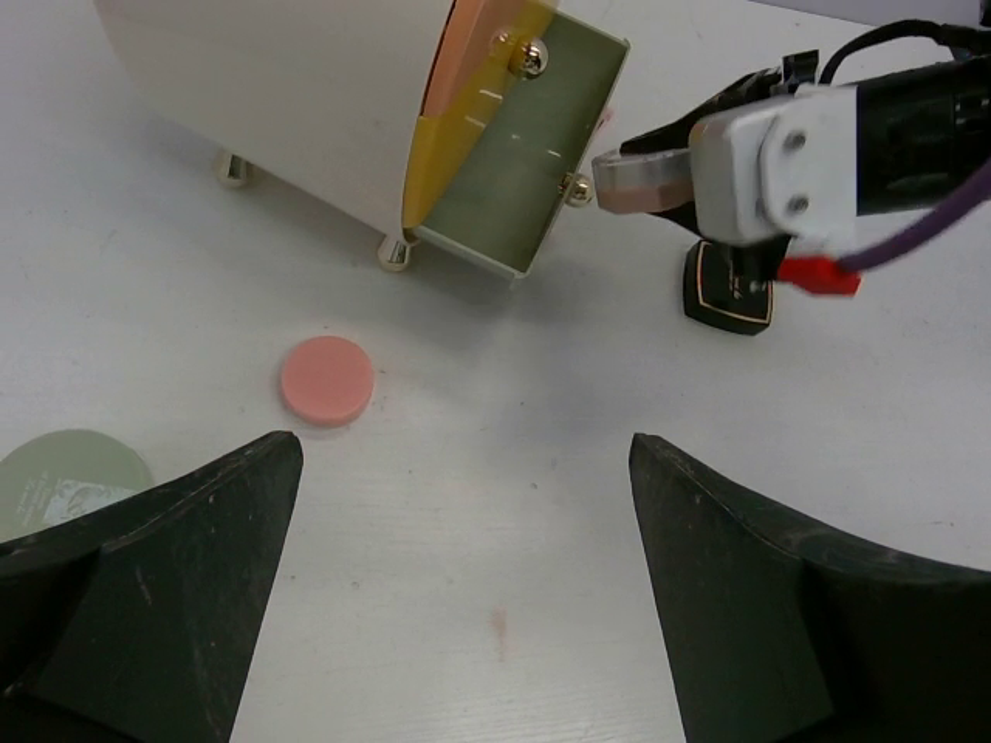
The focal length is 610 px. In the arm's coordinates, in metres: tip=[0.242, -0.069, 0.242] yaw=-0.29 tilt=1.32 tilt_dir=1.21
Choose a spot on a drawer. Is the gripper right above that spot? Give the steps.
Drawer: at (497, 209)
Where the gripper would land: (377, 562)
Error right in the image ≈ 0.049 m
Error up in the image ≈ 0.194 m
Image right, in the arm's axes = (cos(yaw), sin(yaw)) = (cos(-0.29), sin(-0.29)) = (0.958, -0.286)
Image up, in the arm's axes = (-sin(yaw), cos(yaw)) = (0.286, 0.958)
Move = error right × image right + error up × image up = 0.049 × (0.958, -0.286) + 0.194 × (0.286, 0.958) = (0.102, 0.172) m
New position = tip + move = (0.242, -0.069) + (0.102, 0.172) = (0.344, 0.103) m
Distance to move = √(0.102² + 0.172²) = 0.200 m
Lined up (within 0.02 m)? 0.200 ≥ 0.02, so no
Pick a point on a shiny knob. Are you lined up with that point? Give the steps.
Shiny knob: at (528, 62)
Where the gripper would land: (377, 562)
Error right in the image ≈ 0.050 m
Error up in the image ≈ 0.246 m
Image right, in the arm's axes = (cos(yaw), sin(yaw)) = (cos(-0.29), sin(-0.29)) = (0.958, -0.286)
Image up, in the arm's axes = (-sin(yaw), cos(yaw)) = (0.286, 0.958)
Move = error right × image right + error up × image up = 0.050 × (0.958, -0.286) + 0.246 × (0.286, 0.958) = (0.118, 0.221) m
New position = tip + move = (0.242, -0.069) + (0.118, 0.221) = (0.360, 0.152) m
Distance to move = √(0.118² + 0.221²) = 0.251 m
Lined up (within 0.02 m)? 0.251 ≥ 0.02, so no
